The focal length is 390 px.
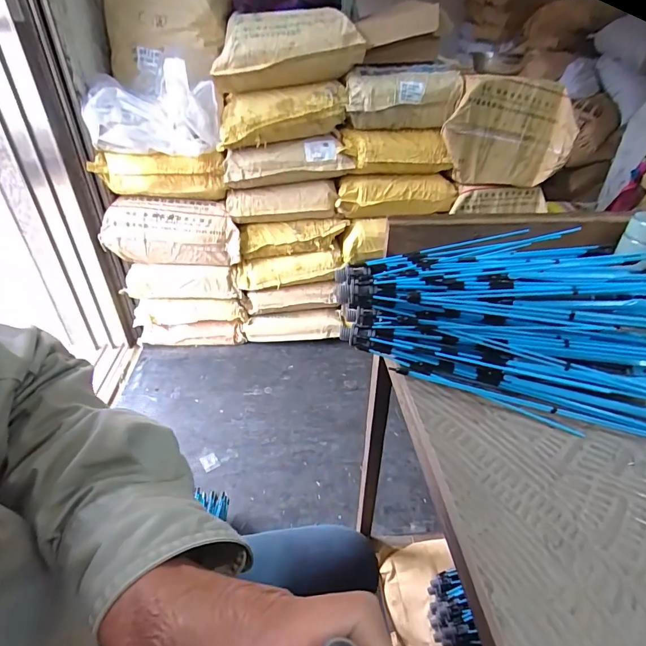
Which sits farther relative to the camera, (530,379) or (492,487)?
(530,379)

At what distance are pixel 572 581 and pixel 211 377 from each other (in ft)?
4.463

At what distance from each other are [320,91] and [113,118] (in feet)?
2.038

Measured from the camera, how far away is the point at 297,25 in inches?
46.32

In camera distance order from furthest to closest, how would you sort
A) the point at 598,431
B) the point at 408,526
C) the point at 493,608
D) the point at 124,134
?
the point at 124,134
the point at 408,526
the point at 598,431
the point at 493,608

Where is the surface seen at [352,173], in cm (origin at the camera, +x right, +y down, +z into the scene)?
(10.4, -52.0, 136.5)

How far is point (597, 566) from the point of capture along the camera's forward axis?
246 millimetres

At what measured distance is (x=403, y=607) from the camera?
2.460 ft

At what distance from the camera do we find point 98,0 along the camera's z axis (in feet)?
4.263

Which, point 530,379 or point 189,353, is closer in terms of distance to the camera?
point 530,379

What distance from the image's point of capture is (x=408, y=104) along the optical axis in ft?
3.958

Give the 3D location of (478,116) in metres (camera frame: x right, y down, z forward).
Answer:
(0.485, -0.646, 1.225)

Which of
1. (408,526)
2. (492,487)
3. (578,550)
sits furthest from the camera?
(408,526)

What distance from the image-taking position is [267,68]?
3.736 feet

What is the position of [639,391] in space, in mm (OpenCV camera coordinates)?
(270, 59, 333)

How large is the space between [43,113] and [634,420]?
152.4 centimetres

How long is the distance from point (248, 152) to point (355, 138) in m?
0.354

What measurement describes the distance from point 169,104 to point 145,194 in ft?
0.948

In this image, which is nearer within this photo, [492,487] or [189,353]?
[492,487]

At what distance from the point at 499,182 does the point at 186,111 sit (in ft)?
3.442

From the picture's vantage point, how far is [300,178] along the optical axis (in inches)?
53.23

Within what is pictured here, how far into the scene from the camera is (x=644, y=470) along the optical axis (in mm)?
307

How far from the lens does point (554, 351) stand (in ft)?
1.150
